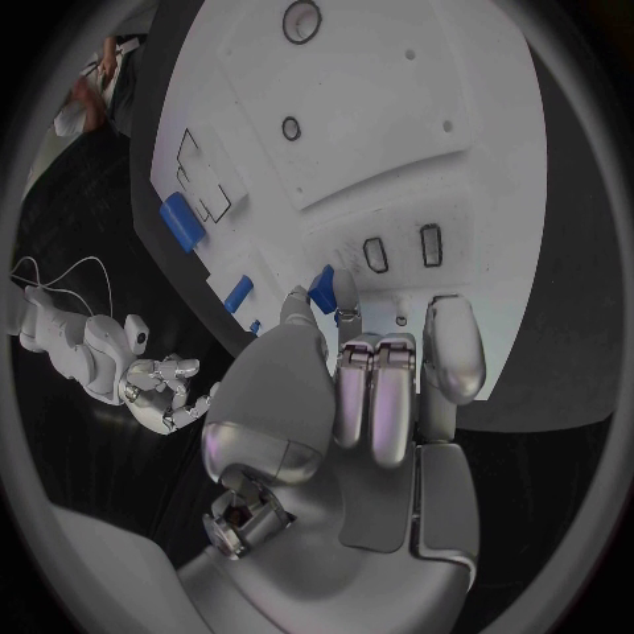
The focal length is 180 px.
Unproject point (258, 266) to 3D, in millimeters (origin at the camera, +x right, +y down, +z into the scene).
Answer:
(-57, -39, 158)

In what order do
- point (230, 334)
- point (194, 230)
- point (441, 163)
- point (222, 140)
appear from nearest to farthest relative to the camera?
point (441, 163)
point (222, 140)
point (194, 230)
point (230, 334)

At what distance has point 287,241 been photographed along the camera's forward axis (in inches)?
5.49

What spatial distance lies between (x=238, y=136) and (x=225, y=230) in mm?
78

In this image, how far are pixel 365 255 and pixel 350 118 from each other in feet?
0.225

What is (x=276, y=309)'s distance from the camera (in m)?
0.193

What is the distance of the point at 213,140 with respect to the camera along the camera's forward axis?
0.303 feet

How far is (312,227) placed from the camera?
124 millimetres

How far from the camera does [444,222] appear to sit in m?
0.081

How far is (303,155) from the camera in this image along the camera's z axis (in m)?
0.087

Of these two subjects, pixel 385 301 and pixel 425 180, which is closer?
pixel 425 180

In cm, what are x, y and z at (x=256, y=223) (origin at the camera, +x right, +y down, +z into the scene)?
(-5.3, -6.4, 13.8)

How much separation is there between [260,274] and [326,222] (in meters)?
0.078

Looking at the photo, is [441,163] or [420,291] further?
[420,291]

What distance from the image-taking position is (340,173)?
0.288 feet

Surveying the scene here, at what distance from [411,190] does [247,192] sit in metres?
0.115

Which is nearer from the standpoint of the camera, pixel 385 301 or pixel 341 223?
pixel 341 223

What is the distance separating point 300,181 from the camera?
99mm

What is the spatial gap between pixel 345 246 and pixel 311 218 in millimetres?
29

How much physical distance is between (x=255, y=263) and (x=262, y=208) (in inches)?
1.72

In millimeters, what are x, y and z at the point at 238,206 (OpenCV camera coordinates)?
(-69, -76, 132)

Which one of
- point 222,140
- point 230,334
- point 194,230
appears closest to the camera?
point 222,140

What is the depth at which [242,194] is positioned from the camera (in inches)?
4.60
